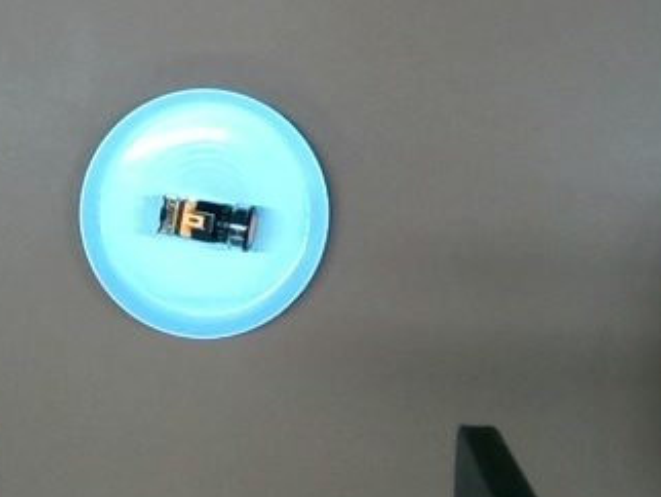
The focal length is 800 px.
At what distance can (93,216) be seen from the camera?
1.945 ft

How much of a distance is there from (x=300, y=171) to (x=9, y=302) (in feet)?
0.81

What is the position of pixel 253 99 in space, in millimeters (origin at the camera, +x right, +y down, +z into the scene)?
(-58, -111, 584)

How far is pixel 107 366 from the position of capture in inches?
24.19

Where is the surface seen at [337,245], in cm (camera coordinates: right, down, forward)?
(0.5, -0.3, 61.3)

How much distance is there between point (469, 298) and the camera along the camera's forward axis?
620 millimetres

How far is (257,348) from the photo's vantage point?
0.62 meters

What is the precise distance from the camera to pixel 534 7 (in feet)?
1.98

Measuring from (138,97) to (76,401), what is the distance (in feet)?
0.79

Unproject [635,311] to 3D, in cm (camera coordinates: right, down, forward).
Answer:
(22.9, 4.6, 62.6)

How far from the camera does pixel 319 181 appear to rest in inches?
23.38

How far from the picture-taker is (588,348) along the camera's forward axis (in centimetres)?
62.7

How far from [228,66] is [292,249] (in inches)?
5.83

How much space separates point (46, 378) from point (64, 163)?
16.8 centimetres

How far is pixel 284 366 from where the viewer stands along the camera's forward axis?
0.62 m

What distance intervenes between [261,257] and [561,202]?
23.1 cm

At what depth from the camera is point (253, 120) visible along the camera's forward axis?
1.941ft

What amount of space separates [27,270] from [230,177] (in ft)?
0.57
